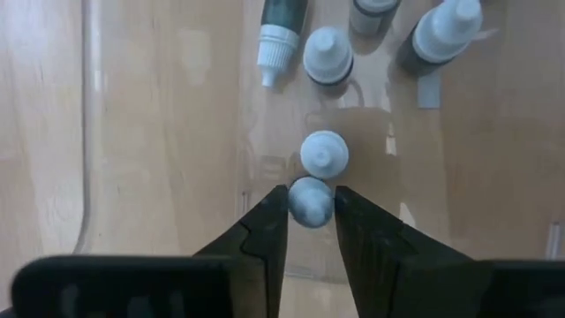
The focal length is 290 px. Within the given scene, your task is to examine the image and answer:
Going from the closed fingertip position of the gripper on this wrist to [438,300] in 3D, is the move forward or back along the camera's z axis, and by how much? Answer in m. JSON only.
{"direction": "back", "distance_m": 0.059}

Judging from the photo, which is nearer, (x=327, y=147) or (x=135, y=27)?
(x=327, y=147)

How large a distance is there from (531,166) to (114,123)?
217 millimetres

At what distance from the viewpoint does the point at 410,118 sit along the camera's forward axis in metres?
0.139

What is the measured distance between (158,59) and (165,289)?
5.98 inches

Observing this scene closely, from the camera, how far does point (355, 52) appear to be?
0.140 m

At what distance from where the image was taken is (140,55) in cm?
15.9

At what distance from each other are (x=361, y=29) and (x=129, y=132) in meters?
0.136

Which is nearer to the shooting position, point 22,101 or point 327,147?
point 327,147

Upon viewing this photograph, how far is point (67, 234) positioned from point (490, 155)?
241 mm

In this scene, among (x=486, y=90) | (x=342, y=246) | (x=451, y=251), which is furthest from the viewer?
(x=486, y=90)

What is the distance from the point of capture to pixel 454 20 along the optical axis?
96 mm

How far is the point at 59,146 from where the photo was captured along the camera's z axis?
6.80 inches

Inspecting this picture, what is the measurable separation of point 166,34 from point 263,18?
0.063 meters

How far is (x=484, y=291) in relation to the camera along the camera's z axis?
0.040m

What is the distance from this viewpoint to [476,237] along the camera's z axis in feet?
0.460

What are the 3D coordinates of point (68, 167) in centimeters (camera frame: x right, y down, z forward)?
(-13.0, 0.4, 17.3)

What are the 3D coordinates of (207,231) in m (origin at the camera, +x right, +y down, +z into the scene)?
(-0.042, 0.040, 0.161)

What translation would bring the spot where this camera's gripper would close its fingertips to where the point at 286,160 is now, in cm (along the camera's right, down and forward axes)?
(-0.8, -1.8, 4.1)

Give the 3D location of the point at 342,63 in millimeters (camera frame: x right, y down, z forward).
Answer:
(22, -35, 104)

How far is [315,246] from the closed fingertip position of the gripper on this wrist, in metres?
0.056

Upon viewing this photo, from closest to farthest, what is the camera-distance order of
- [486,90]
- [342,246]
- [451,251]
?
1. [451,251]
2. [342,246]
3. [486,90]

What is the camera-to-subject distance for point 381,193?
0.146 m

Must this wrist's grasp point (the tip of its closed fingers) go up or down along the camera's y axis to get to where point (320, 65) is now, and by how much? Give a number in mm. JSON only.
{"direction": "up", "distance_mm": 53}

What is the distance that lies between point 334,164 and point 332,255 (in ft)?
0.220

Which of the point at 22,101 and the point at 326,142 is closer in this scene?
the point at 326,142

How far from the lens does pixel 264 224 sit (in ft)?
0.239
